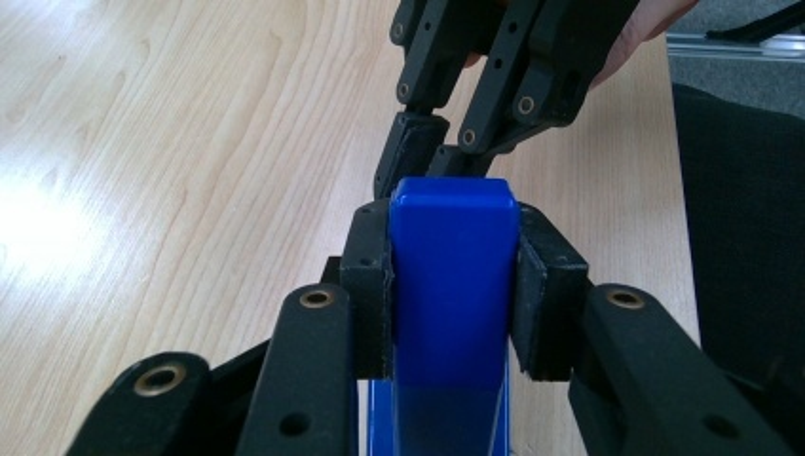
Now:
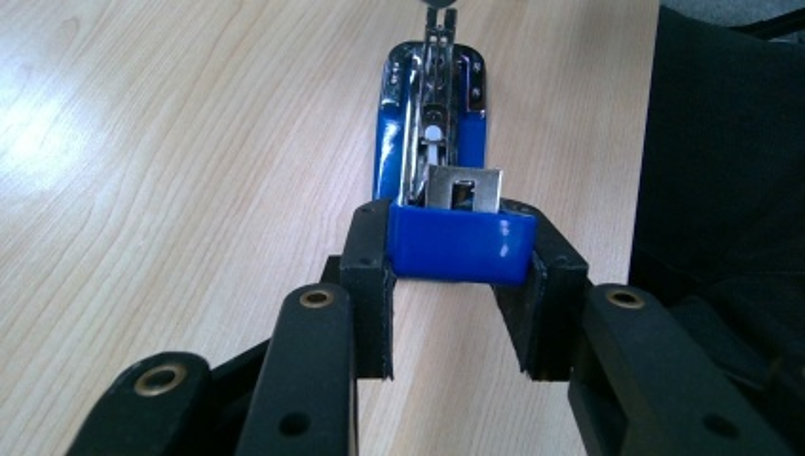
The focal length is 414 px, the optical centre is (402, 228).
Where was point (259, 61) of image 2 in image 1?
[208, 272]
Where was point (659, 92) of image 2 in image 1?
[691, 203]
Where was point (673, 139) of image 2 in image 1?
[719, 261]
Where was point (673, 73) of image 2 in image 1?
[702, 178]
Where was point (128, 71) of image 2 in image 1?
[60, 307]
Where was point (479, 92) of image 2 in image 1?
moved
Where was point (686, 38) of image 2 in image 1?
[709, 132]
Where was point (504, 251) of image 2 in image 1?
moved
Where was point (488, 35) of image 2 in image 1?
hidden
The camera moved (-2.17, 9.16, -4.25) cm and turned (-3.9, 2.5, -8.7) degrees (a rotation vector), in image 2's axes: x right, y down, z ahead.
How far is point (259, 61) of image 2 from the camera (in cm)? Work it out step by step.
In image 1: (208, 272)
Lens distortion: small
With the camera's turn undone = (208, 272) rotated by (3.9, -2.5, 8.7) degrees = (184, 213)
Disparity in y = 213 - 61 = 152 px
Pixels from centre = 213 - 228 = -15 px
Depth = (focal length * move down - pixels from centre * move ahead) / disparity = (414 * 9.16 - (-15) * (-4.25)) / 152 = (3792.24 - 63.75) / 152 = 3728.49 / 152 = 24.5 cm
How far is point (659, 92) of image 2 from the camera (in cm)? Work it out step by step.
In image 1: (691, 203)
Lens distortion: small
With the camera's turn undone = (691, 203) rotated by (3.9, -2.5, 8.7) degrees = (668, 217)
Disparity in y = 217 - 92 = 125 px
Pixels from centre = 217 - 228 = -11 px
Depth = (focal length * move down - pixels from centre * move ahead) / disparity = (414 * 9.16 - (-11) * (-4.25)) / 125 = (3792.24 - 46.75) / 125 = 3745.49 / 125 = 30.0 cm
